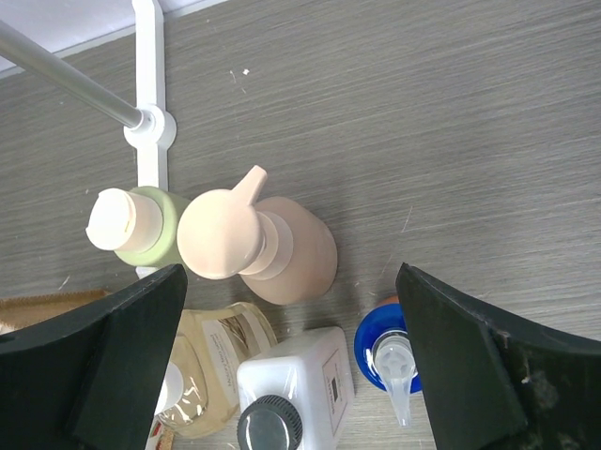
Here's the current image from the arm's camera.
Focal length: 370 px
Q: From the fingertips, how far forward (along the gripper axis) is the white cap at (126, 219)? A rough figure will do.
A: Approximately 96 millimetres
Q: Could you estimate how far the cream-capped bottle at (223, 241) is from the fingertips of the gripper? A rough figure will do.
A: Approximately 54 millimetres
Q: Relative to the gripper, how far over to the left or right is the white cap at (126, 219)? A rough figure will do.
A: Left: 122 millimetres
